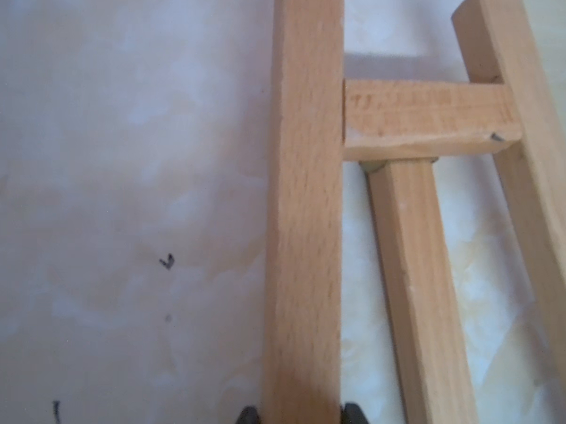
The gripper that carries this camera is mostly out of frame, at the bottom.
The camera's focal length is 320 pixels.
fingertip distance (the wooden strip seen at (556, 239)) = 0.099 metres
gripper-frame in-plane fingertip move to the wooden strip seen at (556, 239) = 0.084 metres to the right, then 0.042 metres up
